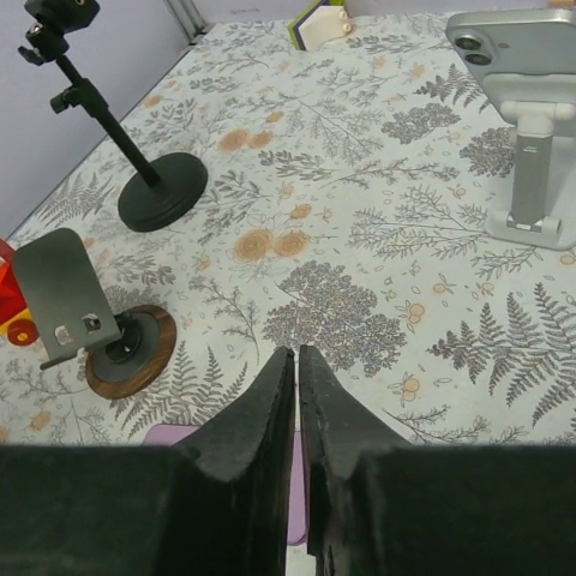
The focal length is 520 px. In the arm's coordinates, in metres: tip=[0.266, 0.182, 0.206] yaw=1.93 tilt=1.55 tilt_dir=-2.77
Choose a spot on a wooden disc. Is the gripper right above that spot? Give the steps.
Wooden disc: at (115, 390)
Where the gripper would land: (434, 529)
Error right in the image ≈ -0.248 m
Error up in the image ≈ 0.133 m
Image right, in the arm's axes = (cos(yaw), sin(yaw)) = (cos(1.93), sin(1.93)) = (-0.352, 0.936)
Image up, in the arm's axes = (-sin(yaw), cos(yaw)) = (-0.936, -0.352)
Move = error right × image right + error up × image up = -0.248 × (-0.352, 0.936) + 0.133 × (-0.936, -0.352) = (-0.037, -0.279) m
Target = tip + move = (0.266, 0.182) + (-0.037, -0.279) = (0.229, -0.097) m
Distance to move = √((-0.037)² + (-0.279)²) = 0.281 m
Lined up (within 0.02 m)? 0.281 ≥ 0.02, so no
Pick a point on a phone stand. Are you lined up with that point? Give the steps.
Phone stand: at (543, 203)
Where the gripper would land: (434, 529)
Error right in the image ≈ 0.110 m
Error up in the image ≈ 0.186 m
Image right, in the arm's axes = (cos(yaw), sin(yaw)) = (cos(1.93), sin(1.93)) = (-0.352, 0.936)
Image up, in the arm's axes = (-sin(yaw), cos(yaw)) = (-0.936, -0.352)
Move = error right × image right + error up × image up = 0.110 × (-0.352, 0.936) + 0.186 × (-0.936, -0.352) = (-0.213, 0.037) m
Target = tip + move = (0.266, 0.182) + (-0.213, 0.037) = (0.053, 0.219) m
Distance to move = √((-0.213)² + 0.037²) = 0.216 m
Lined up (within 0.02 m)? 0.216 ≥ 0.02, so no
